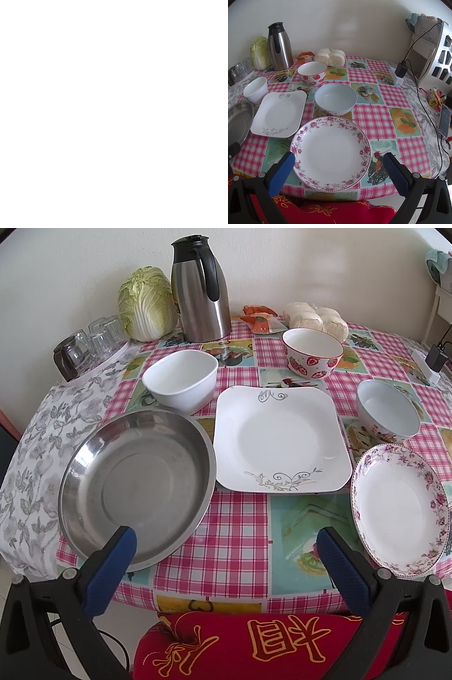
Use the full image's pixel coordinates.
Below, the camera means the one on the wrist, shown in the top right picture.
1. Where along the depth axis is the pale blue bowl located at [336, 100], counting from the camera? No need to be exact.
about 310 mm
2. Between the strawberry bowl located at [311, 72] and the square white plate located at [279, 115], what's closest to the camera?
the square white plate
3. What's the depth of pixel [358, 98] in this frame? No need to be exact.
about 363 mm
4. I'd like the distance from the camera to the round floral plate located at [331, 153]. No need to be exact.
about 232 mm
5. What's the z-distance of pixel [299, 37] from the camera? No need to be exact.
about 510 mm
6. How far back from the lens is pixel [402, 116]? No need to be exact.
about 327 mm
